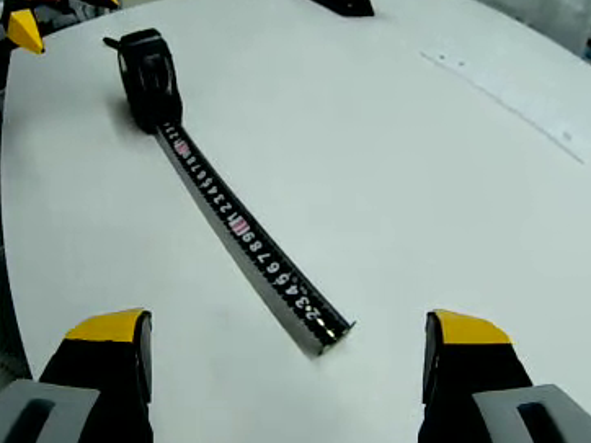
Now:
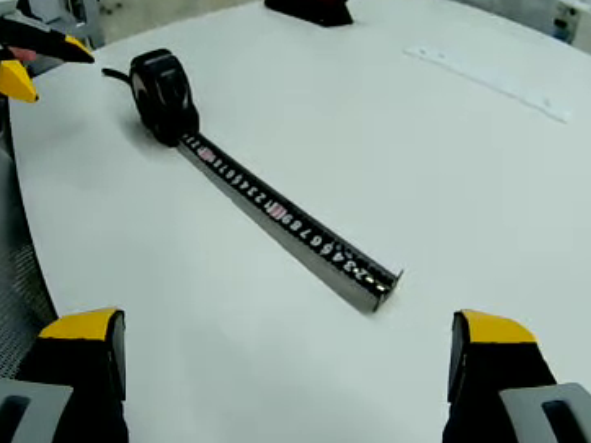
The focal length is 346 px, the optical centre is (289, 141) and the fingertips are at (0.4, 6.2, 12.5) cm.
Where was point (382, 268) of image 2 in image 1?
[336, 312]
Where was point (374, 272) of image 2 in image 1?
[327, 314]
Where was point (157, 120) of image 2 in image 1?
[139, 104]
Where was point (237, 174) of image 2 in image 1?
[208, 176]
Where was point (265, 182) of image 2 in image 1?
[232, 191]
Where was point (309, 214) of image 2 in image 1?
[270, 236]
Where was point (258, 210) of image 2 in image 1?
[221, 221]
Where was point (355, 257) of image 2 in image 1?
[309, 294]
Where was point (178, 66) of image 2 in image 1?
[165, 50]
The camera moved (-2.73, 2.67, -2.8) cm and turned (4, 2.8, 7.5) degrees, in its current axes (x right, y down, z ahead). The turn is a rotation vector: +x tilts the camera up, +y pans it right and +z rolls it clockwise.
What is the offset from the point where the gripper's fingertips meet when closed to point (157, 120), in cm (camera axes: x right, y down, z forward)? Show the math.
Match in image 1: (139, 104)
Lens distortion: too large to triangulate
Depth ≈ 32.7 cm
Right of the camera ≈ -13.1 cm
Down from the camera ≈ -2.1 cm
Offset = (right, down, depth) - fingertips = (-13.1, -2.1, 32.7) - (0.4, 6.2, 12.5) = (-13.5, -8.3, 20.2) cm
Between the fingers? no
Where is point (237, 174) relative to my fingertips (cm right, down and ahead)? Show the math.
Match in image 1: (208, 176)
Lens distortion: small
With the camera's turn undone = (208, 176) rotated by (-4, -2.8, -7.5) degrees = (196, 213)
Parallax in x = 196 - 237 = -41 px
Pixels from centre = 196 - 289 = -93 px
Depth = (focal length · move right - pixels from centre · move ahead) / parallax = (346 · (-2.73) - (-93) · (-2.8)) / (-41) = (-944.58 - 260.4) / (-41) = -1204.98 / (-41) = 29.4 cm
Right of the camera = (x - centre x) · depth / focal length = (237 - 289) · 29.4 / 346 = -4.4 cm
Down from the camera = (y - centre y) · depth / focal length = (174 - 141) · 29.4 / 346 = 2.8 cm
Offset = (right, down, depth) - fingertips = (-4.4, 2.8, 29.4) - (0.4, 6.2, 12.5) = (-4.8, -3.4, 16.9) cm
Between the fingers? no
